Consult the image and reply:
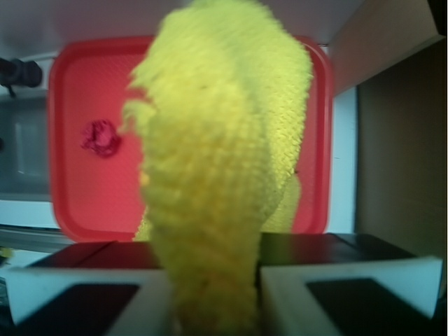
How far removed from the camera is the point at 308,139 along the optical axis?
1.051 feet

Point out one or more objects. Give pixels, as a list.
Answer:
- red tray (77, 203)
- yellow cloth (217, 175)
- wad (100, 137)
